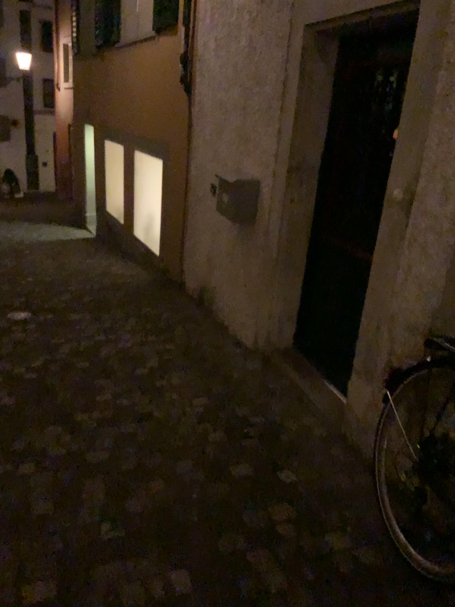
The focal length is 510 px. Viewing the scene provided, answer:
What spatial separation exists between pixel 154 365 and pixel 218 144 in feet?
6.22

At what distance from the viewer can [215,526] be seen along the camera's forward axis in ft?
5.92

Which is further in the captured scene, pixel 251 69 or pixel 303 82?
pixel 251 69

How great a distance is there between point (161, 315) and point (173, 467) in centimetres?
225

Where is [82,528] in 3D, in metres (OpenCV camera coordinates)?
(-0.50, 0.81, 1.77)

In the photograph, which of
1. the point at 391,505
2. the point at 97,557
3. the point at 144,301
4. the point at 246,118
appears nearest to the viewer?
the point at 97,557

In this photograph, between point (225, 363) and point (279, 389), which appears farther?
point (225, 363)

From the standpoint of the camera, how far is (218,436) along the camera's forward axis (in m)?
2.42

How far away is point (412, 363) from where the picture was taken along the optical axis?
188cm

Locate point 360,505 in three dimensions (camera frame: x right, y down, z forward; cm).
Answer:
(52, 81, 197)

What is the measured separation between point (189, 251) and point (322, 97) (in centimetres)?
243

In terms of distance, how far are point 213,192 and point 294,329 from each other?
1.09m

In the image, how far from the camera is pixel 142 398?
2785 mm

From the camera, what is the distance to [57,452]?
2.24 metres

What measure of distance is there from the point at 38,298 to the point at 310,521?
3545mm

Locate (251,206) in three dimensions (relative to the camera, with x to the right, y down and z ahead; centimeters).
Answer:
(16, -58, 323)

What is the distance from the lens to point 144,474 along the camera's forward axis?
6.91 feet

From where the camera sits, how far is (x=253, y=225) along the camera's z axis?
336 centimetres

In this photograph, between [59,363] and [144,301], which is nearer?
[59,363]

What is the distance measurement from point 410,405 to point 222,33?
131 inches

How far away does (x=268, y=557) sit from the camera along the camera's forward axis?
1.68m

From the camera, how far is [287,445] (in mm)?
2365

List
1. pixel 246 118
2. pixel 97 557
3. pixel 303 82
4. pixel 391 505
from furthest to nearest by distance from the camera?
1. pixel 246 118
2. pixel 303 82
3. pixel 391 505
4. pixel 97 557
